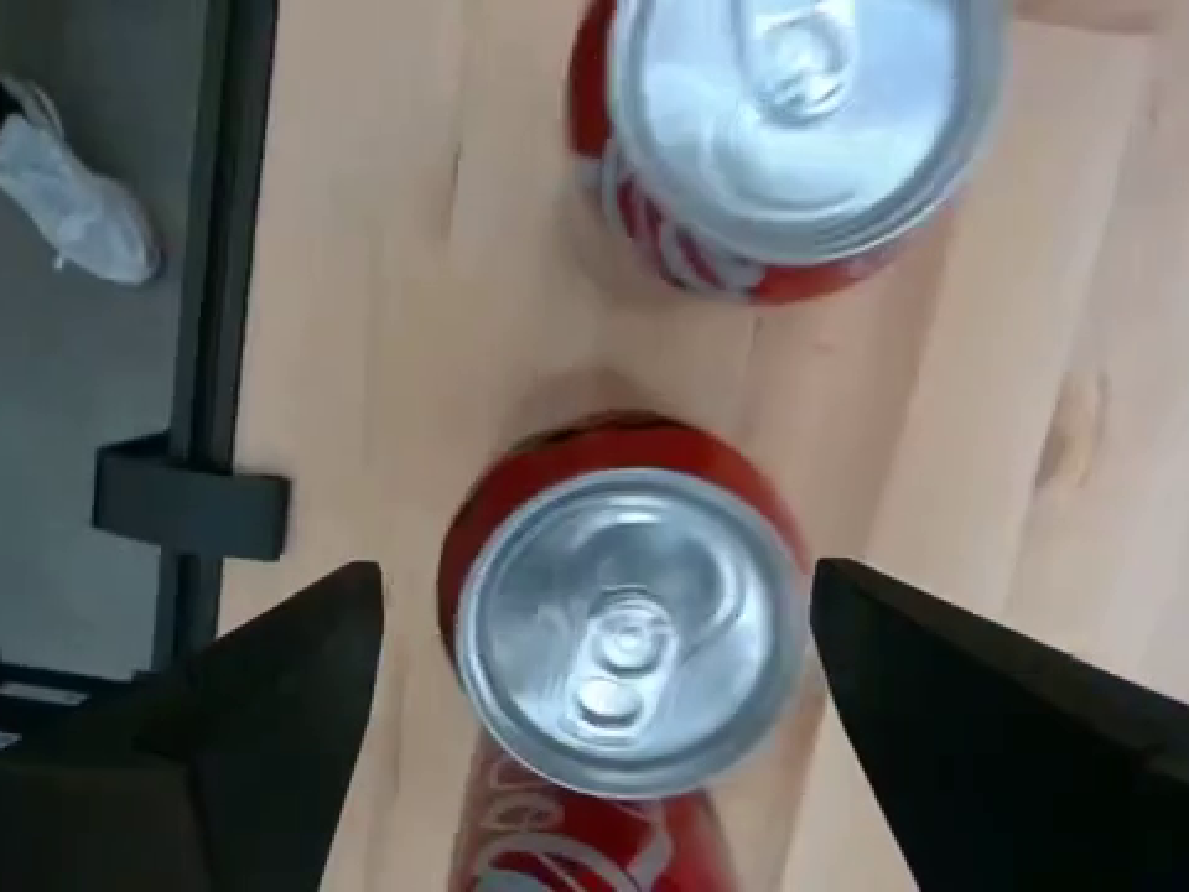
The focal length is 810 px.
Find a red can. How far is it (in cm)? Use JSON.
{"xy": [551, 838], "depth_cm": 15.0}
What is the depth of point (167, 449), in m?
0.248
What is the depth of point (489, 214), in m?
0.232
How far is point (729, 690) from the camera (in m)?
0.126
